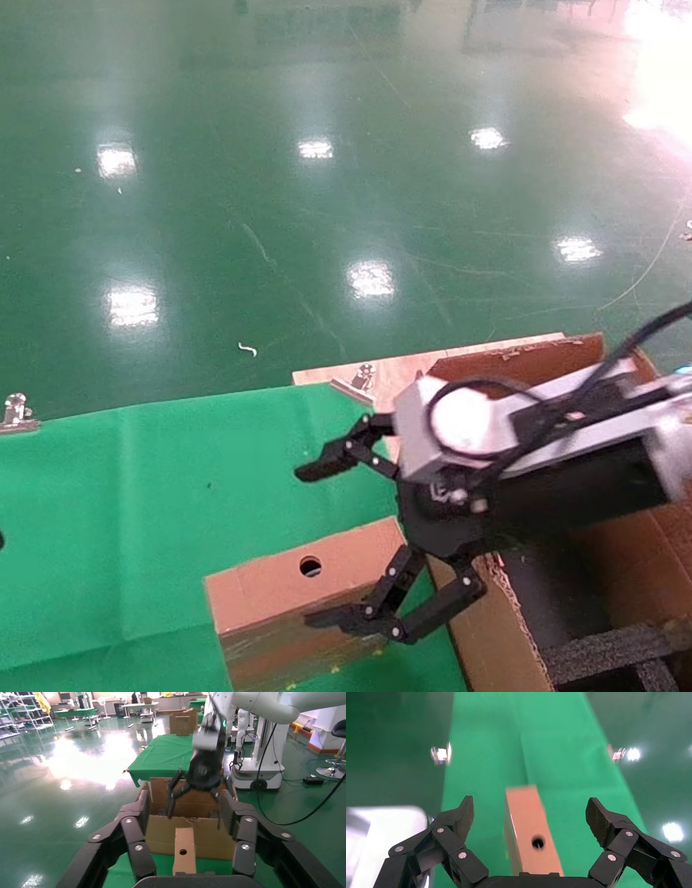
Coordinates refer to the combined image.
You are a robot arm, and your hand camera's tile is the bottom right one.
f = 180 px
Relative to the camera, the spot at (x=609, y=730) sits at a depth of 27.7 inches.
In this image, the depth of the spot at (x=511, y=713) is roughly 28.8 inches.
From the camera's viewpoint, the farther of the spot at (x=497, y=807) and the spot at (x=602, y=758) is the spot at (x=602, y=758).
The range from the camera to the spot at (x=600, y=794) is 21.8 inches.
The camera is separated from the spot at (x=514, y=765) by 23.8 inches.
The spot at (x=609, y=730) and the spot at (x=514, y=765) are 16.5 inches apart.
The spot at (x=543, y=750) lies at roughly 25.4 inches from the camera.
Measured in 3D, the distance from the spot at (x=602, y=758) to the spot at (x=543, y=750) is 8.3 inches.
